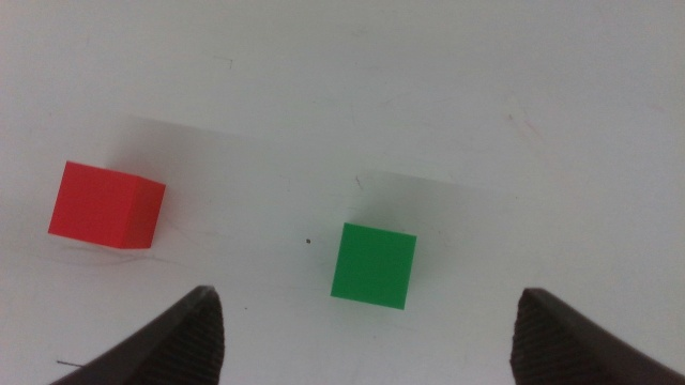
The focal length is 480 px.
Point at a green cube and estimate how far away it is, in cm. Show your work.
Position in the image: (377, 250)
Endpoints: (367, 301), (380, 230)
Span in pixels = sqrt((380 - 367)**2 + (301 - 230)**2) = 72 px
True span ~ 4.8 cm
Depth = focal length * true span / span in pixels = 480 * 4.8 / 72 = 32.0 cm
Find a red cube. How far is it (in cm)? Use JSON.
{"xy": [105, 213], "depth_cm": 30.7}
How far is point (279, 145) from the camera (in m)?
0.381
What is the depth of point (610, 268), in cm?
37.1
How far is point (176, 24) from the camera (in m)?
0.393
